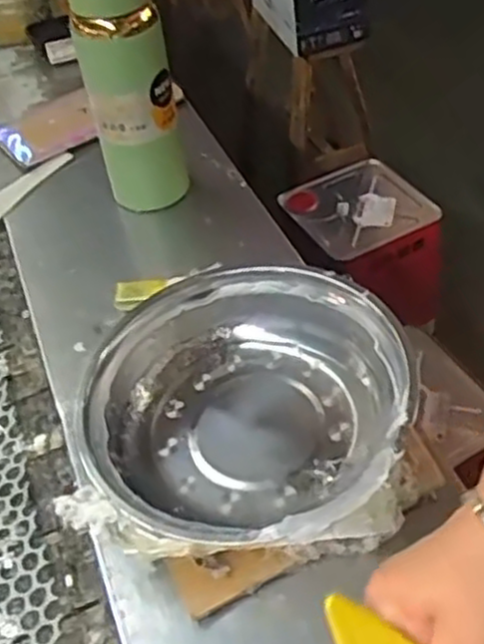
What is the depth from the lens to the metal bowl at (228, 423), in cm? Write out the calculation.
Edge pixels: (80, 406), (416, 406)
True size parallel to the image plane ≈ 22.8 cm
Size in the image = 416 − 80 = 336 px
Focal length ≈ 760 px
Distance from the camera = focal length × true size / size in the image = 760 × 22.8 / 336 = 51.6 cm
